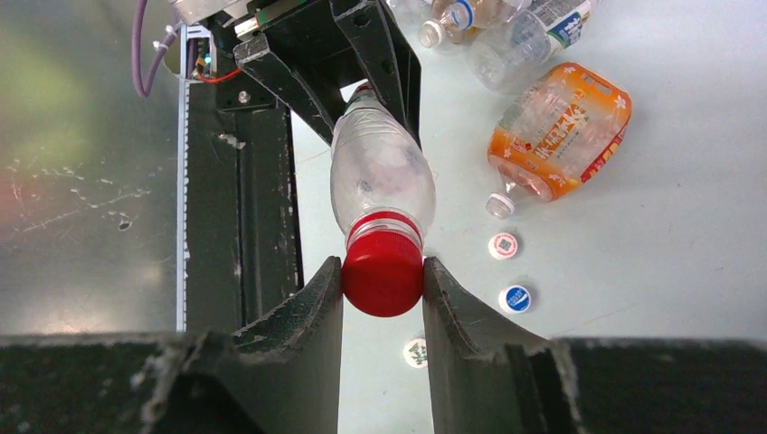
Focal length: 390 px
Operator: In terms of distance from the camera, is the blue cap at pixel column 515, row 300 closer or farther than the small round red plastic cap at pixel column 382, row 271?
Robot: farther
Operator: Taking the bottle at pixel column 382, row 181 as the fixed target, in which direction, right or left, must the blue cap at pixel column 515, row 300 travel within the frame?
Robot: left
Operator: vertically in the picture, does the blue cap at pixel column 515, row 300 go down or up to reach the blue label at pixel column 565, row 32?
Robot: up
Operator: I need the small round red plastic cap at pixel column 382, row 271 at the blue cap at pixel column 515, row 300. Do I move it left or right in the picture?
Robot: right
